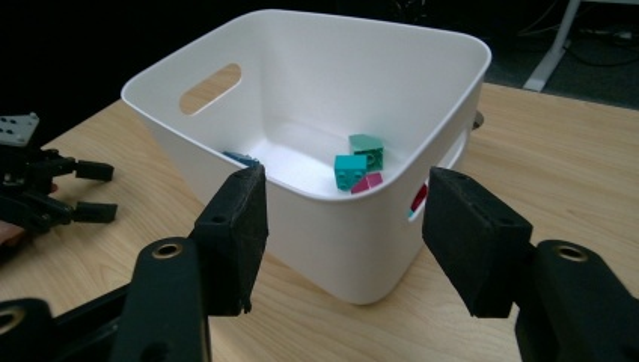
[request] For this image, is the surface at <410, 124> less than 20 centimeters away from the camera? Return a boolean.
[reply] False
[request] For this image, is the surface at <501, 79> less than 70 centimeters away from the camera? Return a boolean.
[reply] False
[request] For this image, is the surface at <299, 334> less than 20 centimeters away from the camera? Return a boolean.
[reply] False
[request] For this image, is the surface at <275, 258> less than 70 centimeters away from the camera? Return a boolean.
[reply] True
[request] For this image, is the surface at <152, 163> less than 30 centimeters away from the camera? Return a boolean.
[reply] False
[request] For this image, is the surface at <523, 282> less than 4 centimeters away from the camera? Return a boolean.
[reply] False
